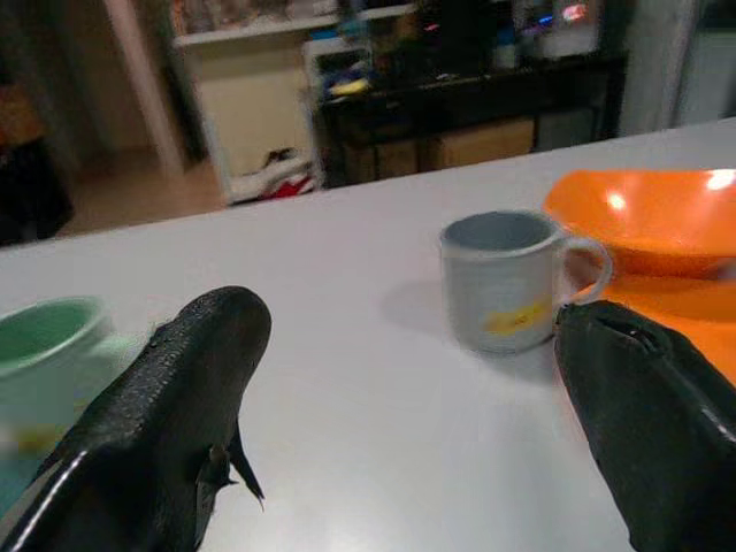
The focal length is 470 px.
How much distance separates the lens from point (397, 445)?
0.911ft

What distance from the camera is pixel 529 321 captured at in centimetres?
31.9

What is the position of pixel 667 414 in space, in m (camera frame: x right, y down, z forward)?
(0.042, 0.020, 0.067)

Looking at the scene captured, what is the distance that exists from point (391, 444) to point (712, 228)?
349 millimetres

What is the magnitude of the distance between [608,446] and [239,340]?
6.8 cm

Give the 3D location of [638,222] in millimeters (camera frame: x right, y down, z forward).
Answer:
(261, -54, 457)

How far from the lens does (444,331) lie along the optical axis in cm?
36.9

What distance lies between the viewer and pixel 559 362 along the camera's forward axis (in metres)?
0.102

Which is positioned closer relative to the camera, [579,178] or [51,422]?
[51,422]

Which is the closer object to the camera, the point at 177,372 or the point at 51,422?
the point at 177,372

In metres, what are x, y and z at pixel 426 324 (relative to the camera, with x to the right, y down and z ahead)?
(0.043, 0.038, 0.381)

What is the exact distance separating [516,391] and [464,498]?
0.286ft

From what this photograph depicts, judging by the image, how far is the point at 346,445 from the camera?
28.1cm

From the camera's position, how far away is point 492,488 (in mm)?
245

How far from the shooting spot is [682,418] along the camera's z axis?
0.065 meters

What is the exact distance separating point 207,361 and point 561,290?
369 mm

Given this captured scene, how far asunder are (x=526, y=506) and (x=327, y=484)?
105mm

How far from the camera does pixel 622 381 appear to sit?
0.077 meters

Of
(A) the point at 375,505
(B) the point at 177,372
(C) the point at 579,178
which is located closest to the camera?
(B) the point at 177,372

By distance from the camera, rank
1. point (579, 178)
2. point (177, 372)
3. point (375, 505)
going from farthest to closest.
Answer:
point (579, 178) > point (375, 505) > point (177, 372)

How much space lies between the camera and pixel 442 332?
0.368m

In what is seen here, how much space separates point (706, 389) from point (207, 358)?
0.073 meters
